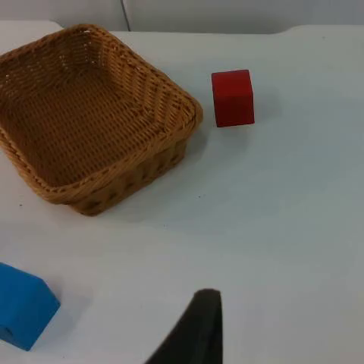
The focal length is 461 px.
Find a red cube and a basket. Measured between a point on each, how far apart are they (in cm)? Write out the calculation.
Red cube: pixel (231, 98), depth ≈ 55.0 cm
Basket: pixel (155, 77), depth ≈ 55.2 cm
Offset in the image plane ≈ 9.4 cm
Depth offset = 55.2 − 55.0 = 0.2 cm
Total distance = √(offset in the image plane² + depth offset²) = √(9.4² + 0.2²) = 9.4 cm
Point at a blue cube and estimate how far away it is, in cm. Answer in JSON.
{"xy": [23, 305], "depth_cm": 38.7}
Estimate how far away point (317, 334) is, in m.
0.401
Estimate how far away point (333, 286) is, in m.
0.429
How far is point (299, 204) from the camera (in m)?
0.495
